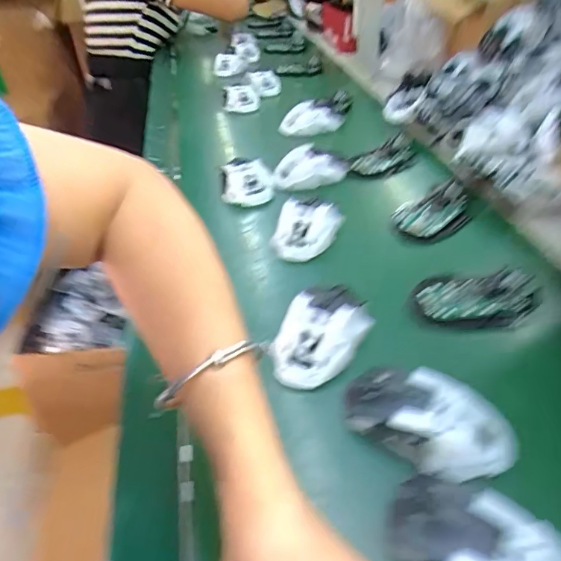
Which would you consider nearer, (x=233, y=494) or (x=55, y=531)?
(x=233, y=494)

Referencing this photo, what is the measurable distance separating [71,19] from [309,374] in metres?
1.94

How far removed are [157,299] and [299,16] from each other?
1389 mm

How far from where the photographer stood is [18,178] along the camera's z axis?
0.21 meters

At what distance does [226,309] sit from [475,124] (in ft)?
1.79

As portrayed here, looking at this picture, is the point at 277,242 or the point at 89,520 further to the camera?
the point at 89,520

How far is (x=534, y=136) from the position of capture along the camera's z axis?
62.1 centimetres

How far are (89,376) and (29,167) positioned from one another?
74.8 cm

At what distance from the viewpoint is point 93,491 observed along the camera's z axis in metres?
1.03

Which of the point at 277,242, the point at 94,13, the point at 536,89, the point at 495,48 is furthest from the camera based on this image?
the point at 94,13

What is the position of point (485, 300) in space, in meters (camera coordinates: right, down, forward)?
(0.195, 0.019, 0.436)

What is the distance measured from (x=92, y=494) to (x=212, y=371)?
98.5cm

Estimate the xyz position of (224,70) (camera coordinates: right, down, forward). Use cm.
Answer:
(-13.1, -49.0, 106.8)

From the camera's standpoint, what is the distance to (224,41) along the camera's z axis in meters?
1.33

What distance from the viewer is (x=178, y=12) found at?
120.9 centimetres

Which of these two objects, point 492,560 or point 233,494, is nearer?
point 233,494

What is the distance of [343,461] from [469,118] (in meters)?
0.52

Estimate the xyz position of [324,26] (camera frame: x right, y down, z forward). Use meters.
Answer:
(0.122, -0.712, 1.283)

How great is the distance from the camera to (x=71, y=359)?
34.77 inches

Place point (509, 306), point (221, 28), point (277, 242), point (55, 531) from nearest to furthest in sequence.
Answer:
point (509, 306)
point (277, 242)
point (55, 531)
point (221, 28)

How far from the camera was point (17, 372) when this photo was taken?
88.8 centimetres

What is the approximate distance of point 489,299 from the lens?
43.5cm

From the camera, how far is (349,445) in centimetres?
35.4
